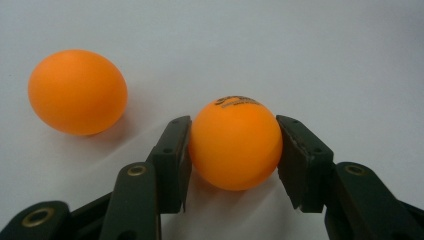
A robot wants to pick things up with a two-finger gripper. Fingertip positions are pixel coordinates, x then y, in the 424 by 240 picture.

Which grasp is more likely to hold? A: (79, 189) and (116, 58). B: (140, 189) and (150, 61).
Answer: A

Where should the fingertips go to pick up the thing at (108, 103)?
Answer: [[26, 142], [147, 87]]

